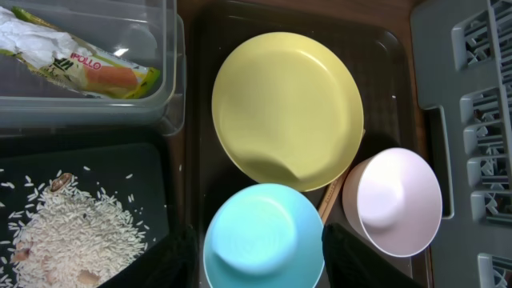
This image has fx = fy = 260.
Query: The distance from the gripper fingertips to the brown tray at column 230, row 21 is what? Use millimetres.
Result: I estimate 279 mm.
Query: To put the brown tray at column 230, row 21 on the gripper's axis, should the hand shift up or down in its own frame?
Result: It's up.
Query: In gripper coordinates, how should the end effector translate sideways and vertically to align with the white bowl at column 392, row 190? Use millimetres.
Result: Shift 175 mm to the right and 129 mm down.
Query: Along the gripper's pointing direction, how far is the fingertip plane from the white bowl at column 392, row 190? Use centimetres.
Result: I'd say 20.5 cm.
